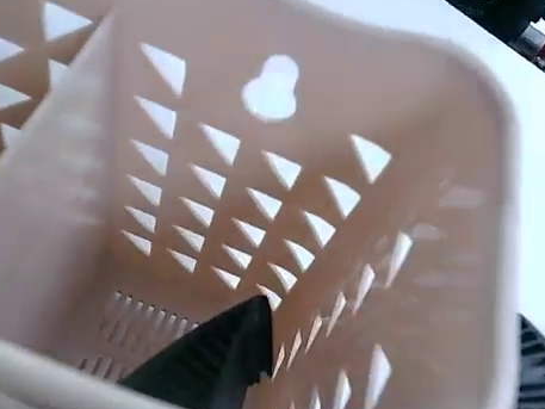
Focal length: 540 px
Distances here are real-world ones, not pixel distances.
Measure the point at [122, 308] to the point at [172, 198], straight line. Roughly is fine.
2 inches.
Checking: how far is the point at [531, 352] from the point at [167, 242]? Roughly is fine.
6 inches.
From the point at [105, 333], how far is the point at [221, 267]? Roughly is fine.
2 inches.
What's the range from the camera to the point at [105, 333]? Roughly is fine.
8 inches.
